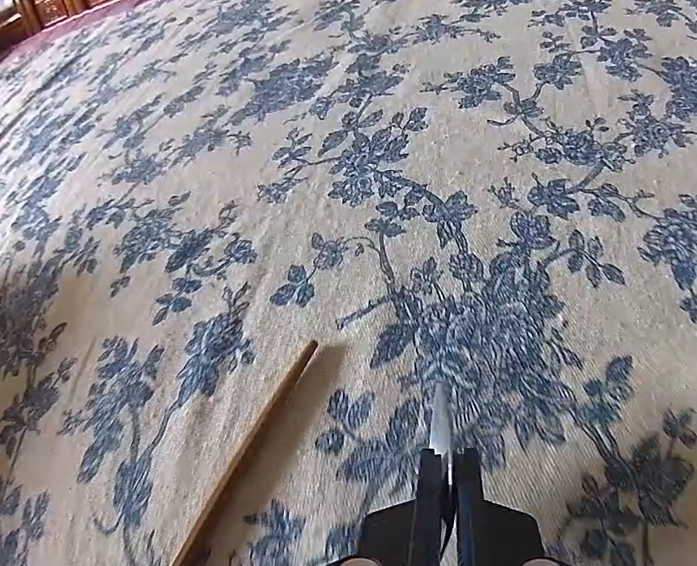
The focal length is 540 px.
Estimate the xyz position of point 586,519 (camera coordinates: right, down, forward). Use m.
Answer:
(0.060, 0.061, 0.119)

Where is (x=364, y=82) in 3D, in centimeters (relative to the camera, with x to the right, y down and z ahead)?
(0.5, -11.0, 28.0)

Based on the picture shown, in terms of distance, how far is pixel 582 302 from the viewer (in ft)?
0.53

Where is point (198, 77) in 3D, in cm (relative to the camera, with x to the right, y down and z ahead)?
(-11.0, -14.4, 34.9)

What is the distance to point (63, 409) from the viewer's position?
19.2 cm

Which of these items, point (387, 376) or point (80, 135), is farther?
point (80, 135)

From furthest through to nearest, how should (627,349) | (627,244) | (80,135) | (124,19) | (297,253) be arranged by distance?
(124,19), (80,135), (297,253), (627,244), (627,349)

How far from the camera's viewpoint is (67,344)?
0.21m

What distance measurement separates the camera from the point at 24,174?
0.35m

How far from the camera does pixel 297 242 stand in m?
0.21

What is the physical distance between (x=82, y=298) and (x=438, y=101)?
194 mm

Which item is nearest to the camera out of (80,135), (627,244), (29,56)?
(627,244)

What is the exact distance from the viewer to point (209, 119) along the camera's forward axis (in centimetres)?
30.1

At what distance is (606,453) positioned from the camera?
12.8 centimetres

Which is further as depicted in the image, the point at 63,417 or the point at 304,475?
the point at 63,417

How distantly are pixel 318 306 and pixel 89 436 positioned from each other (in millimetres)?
101

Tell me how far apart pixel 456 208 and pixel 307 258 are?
59 millimetres

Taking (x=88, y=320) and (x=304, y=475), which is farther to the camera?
(x=88, y=320)

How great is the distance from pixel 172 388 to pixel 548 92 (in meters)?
0.21

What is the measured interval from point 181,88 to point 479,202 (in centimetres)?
24.6

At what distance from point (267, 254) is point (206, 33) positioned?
299 millimetres

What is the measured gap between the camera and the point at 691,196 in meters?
0.18

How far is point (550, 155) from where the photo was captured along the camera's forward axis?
0.21 meters
